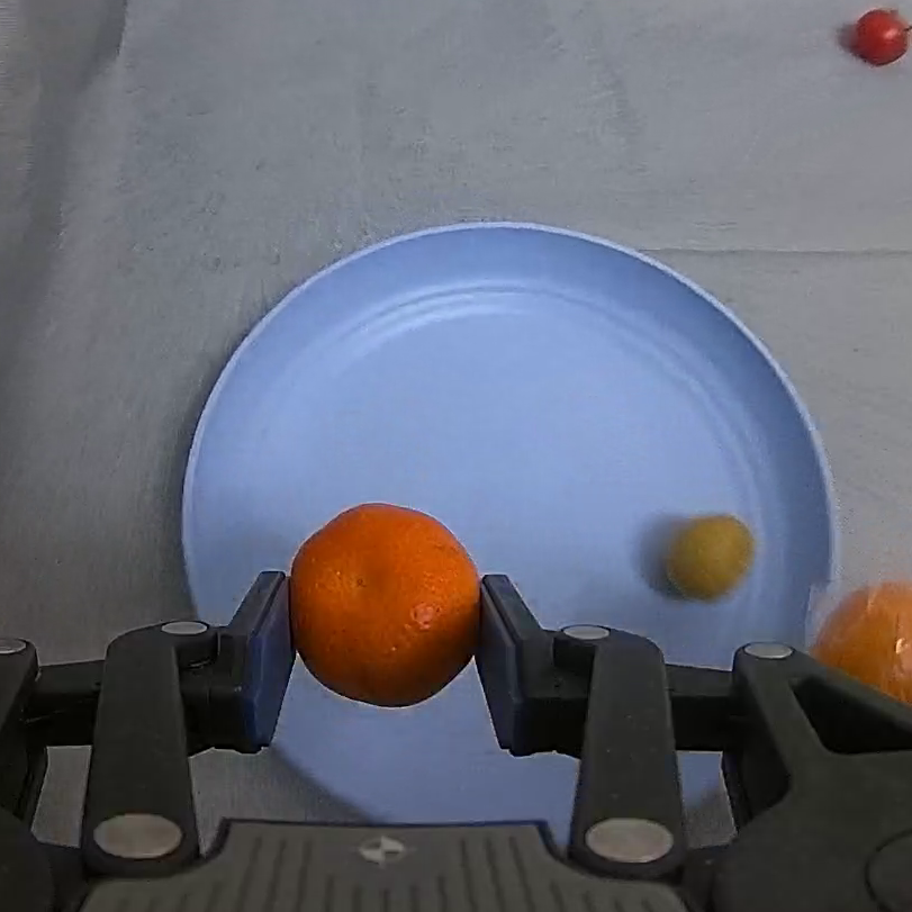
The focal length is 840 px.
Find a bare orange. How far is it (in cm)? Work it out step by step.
Location: (385, 595)
Edges: (384, 504), (384, 705)
Size in pixels = 705 − 504 = 201 px
Real size ≈ 3.4 cm
Depth = focal length × real size ÷ size in pixels = 840 × 3.4 ÷ 201 = 14.2 cm
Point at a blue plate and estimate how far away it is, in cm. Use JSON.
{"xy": [547, 393], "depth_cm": 27.1}
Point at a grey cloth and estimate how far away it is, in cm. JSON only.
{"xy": [65, 154], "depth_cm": 29.3}
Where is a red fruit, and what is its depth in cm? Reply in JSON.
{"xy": [877, 37], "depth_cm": 35.6}
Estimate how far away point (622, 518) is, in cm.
25.2
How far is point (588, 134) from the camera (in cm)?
33.8
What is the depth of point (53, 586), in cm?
23.1
